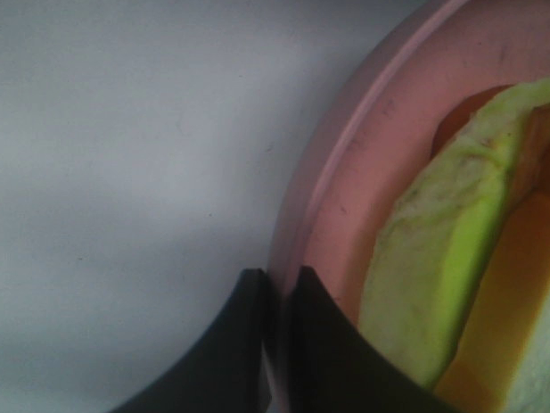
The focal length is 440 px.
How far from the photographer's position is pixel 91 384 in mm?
213

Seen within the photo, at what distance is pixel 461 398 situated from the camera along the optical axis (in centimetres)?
12.5

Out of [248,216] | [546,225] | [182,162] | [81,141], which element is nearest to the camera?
[546,225]

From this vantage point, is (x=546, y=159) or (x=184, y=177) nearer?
(x=546, y=159)

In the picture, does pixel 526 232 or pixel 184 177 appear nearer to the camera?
pixel 526 232

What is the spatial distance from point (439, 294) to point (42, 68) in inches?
6.38

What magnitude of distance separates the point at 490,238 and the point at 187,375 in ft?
0.298

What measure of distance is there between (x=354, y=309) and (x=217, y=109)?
11.3cm

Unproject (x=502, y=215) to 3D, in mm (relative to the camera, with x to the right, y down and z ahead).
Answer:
(62, 2, 122)

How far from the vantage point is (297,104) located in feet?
0.724

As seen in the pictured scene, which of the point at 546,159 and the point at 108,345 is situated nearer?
the point at 546,159

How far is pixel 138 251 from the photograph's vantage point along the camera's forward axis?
20.6 centimetres

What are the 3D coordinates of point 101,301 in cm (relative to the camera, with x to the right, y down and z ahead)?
(-7.8, 4.3, 20.5)

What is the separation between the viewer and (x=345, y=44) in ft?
0.732

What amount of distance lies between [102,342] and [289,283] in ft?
0.466

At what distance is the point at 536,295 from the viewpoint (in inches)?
4.55

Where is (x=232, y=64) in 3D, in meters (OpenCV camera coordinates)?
(-0.020, -0.065, 0.202)

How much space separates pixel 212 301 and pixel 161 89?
0.107 meters

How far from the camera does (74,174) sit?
18.6 cm

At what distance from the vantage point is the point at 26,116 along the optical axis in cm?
17.3

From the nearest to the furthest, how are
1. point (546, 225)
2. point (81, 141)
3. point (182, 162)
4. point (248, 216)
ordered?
point (546, 225), point (81, 141), point (182, 162), point (248, 216)

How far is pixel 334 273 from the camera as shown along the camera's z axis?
13.1 centimetres

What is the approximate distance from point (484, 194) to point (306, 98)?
0.396 feet
